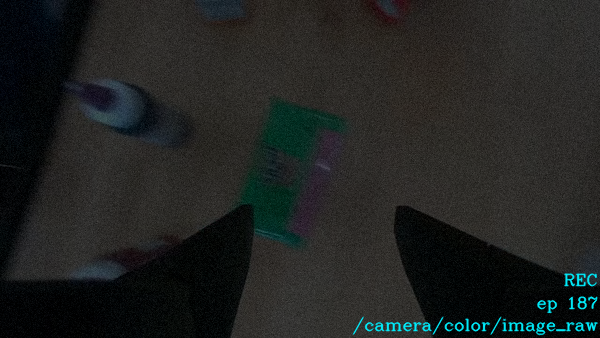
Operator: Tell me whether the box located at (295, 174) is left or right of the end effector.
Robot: Left
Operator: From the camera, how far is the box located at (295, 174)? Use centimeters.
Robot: About 15 cm
